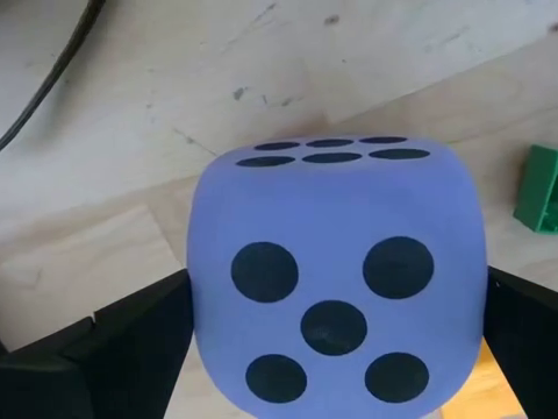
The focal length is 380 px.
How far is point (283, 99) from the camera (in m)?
0.150
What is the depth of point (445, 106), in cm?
14.8
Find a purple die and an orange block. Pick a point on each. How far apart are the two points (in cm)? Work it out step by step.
Purple die: at (337, 257), depth ≈ 8.7 cm
Orange block: at (485, 400), depth ≈ 15.4 cm
Difference in the image plane ≈ 9.6 cm
Depth difference = 15.4 − 8.7 = 6.7 cm
Distance = √(difference in the image plane² + depth difference²) = √(9.6² + 6.7²) = 11.7 cm
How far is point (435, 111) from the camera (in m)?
0.149
